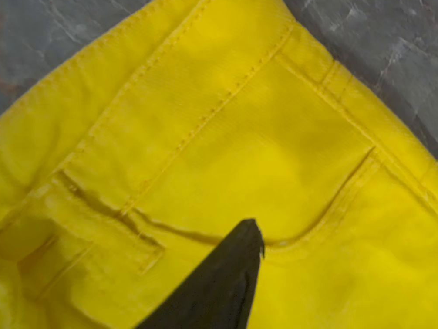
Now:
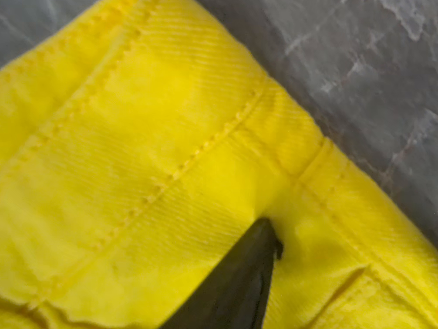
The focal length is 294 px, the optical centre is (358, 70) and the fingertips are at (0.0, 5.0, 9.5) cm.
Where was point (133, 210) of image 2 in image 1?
[204, 116]
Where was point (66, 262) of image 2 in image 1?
[154, 165]
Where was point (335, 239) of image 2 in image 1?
[348, 128]
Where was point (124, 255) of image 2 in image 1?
[196, 153]
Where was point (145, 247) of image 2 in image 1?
[211, 146]
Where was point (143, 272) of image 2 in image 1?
[208, 167]
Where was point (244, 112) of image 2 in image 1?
[282, 41]
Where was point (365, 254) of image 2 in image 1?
[370, 136]
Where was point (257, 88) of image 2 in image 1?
[290, 25]
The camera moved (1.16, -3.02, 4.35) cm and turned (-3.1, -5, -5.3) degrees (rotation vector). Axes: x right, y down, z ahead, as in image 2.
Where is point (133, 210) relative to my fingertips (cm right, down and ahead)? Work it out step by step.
Match in image 1: (204, 116)
Lens distortion: small
Corrected for the turn = (204, 116) rotated by (3.1, 5, 5.3) degrees = (233, 86)
Parallax in y = 86 − 210 = -124 px
Pixels from centre = 86 − 70 = 16 px
Depth = (focal length × move down − pixels from centre × move ahead) / parallax = (294 × (-3.02) − 16 × 4.35) / (-124) = (-887.88 − 69.6) / (-124) = -957.48 / (-124) = 7.7 cm
Right of the camera ≈ -6.0 cm
Down from the camera ≈ 3.5 cm
From the fingertips = (right, down, depth) − fingertips = (-6.0, 3.5, 7.7) − (0.0, 5.0, 9.5) = (-6.0, -1.5, -1.8) cm
Between the fingers? no
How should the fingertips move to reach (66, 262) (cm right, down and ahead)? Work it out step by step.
Match in image 1: (154, 165)
Lens distortion: small
Corrected for the turn = (154, 165) rotated by (3.1, 5, 5.3) degrees = (186, 126)
Parallax in y = 126 − 262 = -136 px
Pixels from centre = 126 − 70 = 56 px
Depth = (focal length × move down − pixels from centre × move ahead) / parallax = (294 × (-3.02) − 56 × 4.35) / (-136) = (-887.88 − 243.6) / (-136) = -1131.48 / (-136) = 8.3 cm
Right of the camera ≈ -8.3 cm
Down from the camera ≈ 5.1 cm
From the fingertips = (right, down, depth) − fingertips = (-8.3, 5.1, 8.3) − (0.0, 5.0, 9.5) = (-8.3, 0.1, -1.2) cm
Between the fingers? no
